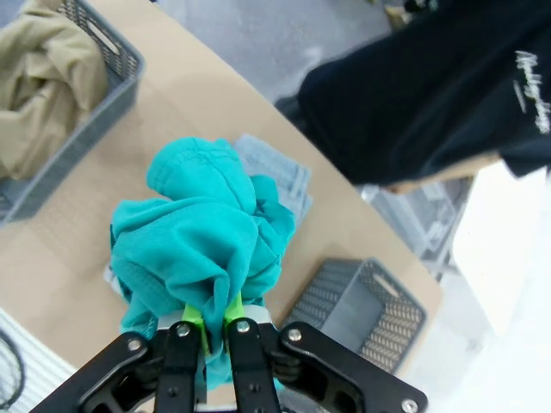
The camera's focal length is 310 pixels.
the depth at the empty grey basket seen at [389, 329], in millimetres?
around 606 mm

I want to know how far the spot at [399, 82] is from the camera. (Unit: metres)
around 0.475 m

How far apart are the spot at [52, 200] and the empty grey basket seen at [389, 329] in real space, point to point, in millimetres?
around 685 mm

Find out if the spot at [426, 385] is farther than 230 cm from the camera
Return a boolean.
false

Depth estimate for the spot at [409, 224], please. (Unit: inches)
around 71.2 in

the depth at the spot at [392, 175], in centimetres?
around 61.7 cm

